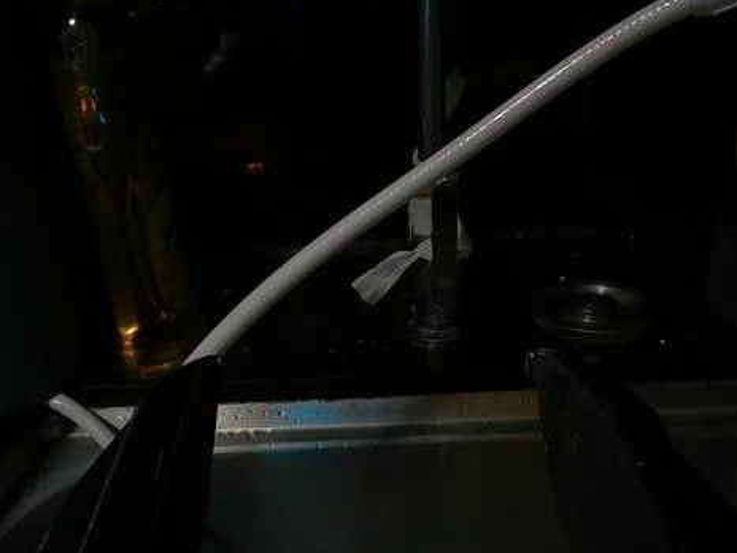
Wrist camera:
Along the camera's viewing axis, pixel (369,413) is 39.4cm out.
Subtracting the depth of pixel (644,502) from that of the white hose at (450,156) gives 21.6cm.
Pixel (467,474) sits 39.1cm from the camera.
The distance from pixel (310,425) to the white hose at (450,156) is 19.1cm.
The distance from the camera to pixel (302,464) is 39.0cm.
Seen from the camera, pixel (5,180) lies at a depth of 34.8cm.
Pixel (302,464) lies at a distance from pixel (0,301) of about 20.3cm.
